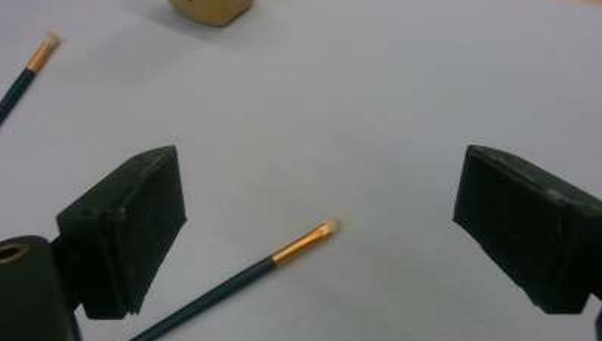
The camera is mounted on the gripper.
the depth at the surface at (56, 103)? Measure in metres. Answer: The surface at (56, 103) sits about 0.253m away.
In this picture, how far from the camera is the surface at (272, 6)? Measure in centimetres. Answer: I'd estimate 31.7cm.
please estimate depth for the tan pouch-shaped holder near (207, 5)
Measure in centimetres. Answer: Estimated at 28.0cm.
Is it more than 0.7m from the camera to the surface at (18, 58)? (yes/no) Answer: No.
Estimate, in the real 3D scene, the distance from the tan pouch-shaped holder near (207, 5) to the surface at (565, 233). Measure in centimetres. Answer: approx 29.6cm
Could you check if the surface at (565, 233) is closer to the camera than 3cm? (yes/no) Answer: No.
